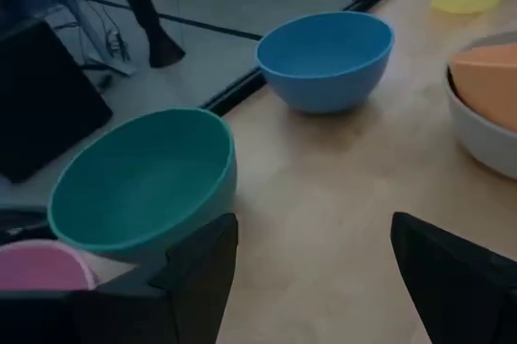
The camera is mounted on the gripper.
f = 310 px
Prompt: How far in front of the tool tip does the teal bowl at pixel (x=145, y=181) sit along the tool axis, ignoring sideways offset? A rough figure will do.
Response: 0.21 meters.

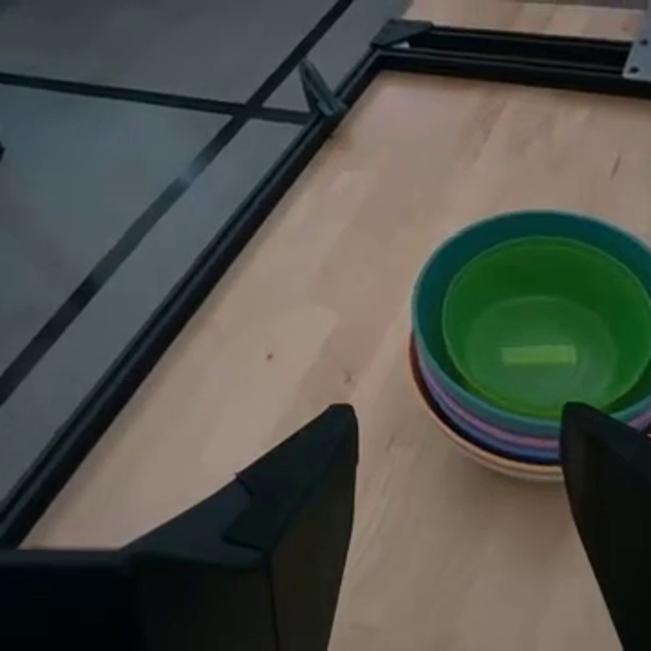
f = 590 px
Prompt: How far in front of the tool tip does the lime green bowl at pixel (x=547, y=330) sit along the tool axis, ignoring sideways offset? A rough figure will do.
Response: 0.25 meters.

